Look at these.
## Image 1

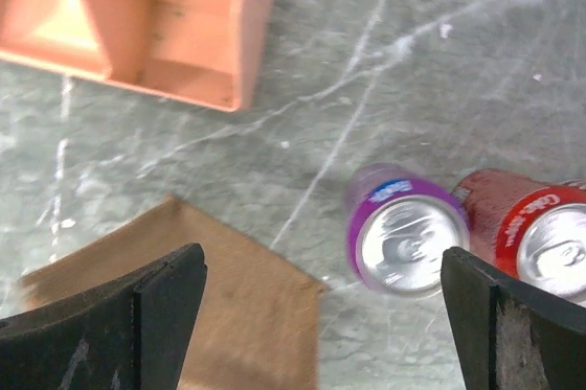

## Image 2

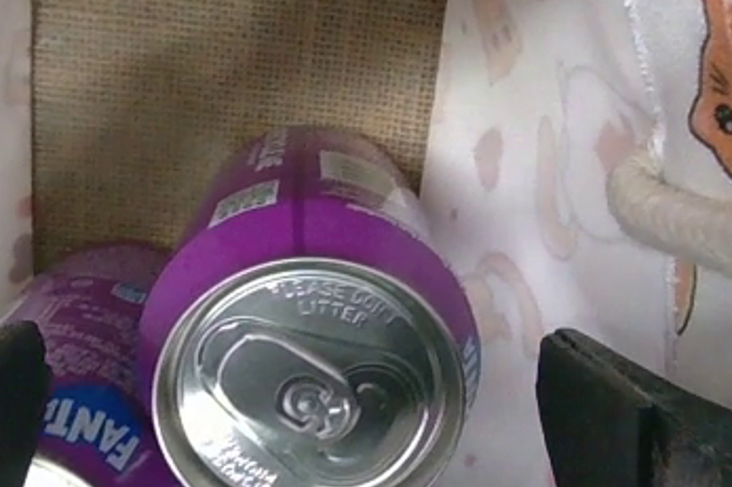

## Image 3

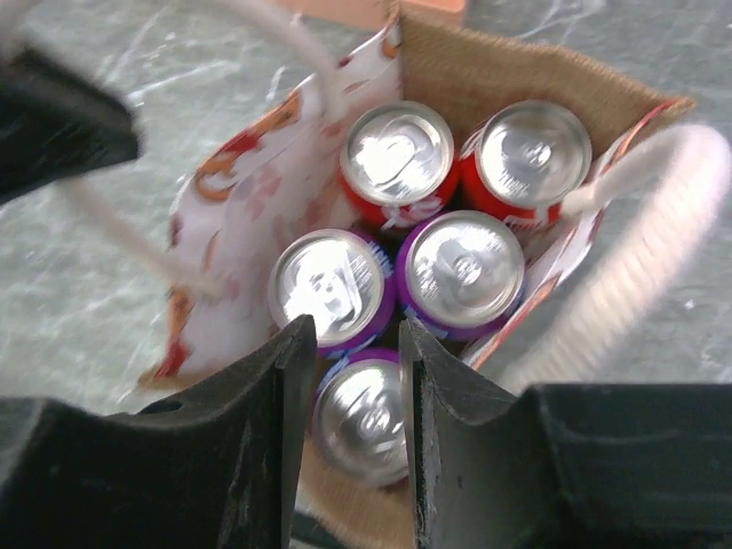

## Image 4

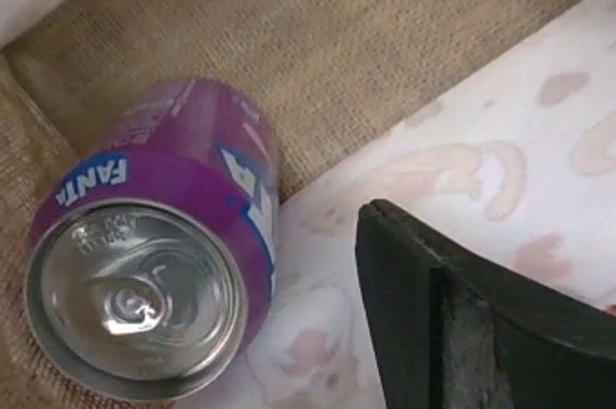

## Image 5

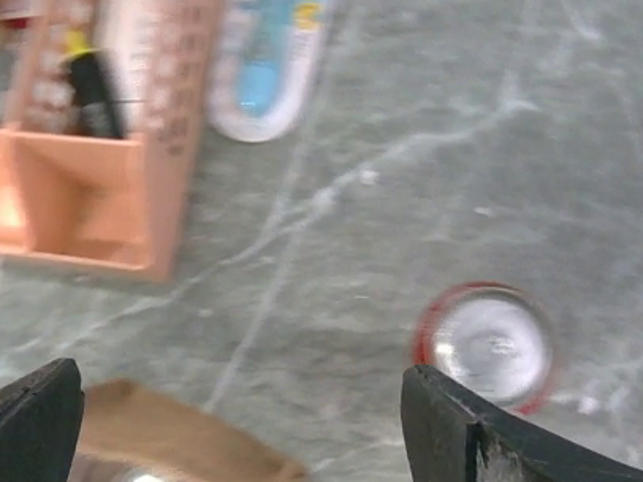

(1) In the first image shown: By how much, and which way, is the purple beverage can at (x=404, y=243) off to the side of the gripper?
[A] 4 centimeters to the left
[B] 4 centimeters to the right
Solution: B
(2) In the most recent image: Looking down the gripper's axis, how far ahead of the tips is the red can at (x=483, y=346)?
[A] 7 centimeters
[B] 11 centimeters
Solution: A
